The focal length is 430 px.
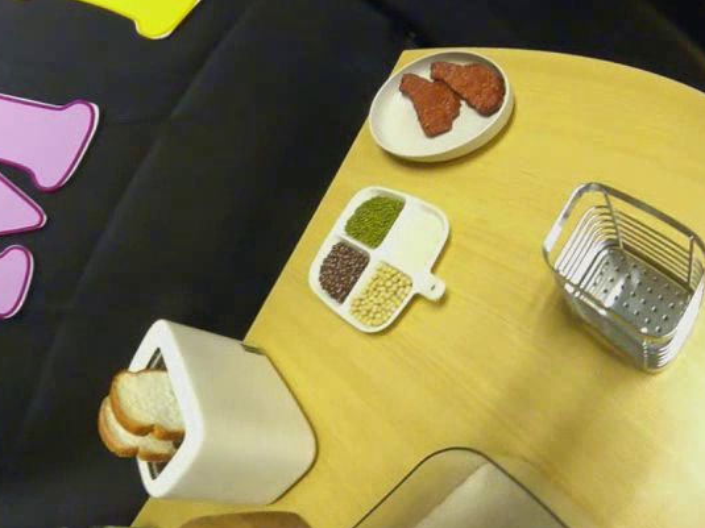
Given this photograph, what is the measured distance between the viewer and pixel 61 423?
0.506 metres

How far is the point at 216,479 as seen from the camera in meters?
0.338

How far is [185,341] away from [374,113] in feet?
1.394

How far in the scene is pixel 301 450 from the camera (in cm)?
38.6

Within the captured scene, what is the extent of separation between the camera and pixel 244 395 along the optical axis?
385 millimetres

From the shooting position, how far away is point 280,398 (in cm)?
42.8

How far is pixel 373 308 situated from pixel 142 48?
539mm

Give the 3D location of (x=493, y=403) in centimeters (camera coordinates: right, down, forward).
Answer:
(12.6, 12.0, 32.7)

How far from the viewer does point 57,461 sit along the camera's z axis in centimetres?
50.5

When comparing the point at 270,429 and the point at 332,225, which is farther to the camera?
the point at 332,225

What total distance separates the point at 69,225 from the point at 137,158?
0.149 meters

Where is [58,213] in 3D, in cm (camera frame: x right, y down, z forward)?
(-38.7, -10.0, 47.9)

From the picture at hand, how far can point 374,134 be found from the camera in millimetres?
542

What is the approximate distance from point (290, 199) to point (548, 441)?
568 millimetres

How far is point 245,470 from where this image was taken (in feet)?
1.153

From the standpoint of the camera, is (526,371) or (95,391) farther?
(95,391)

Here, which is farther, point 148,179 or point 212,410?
point 148,179

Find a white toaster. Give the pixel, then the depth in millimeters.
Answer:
[225, 427], 330 millimeters

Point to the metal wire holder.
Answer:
[627,274]
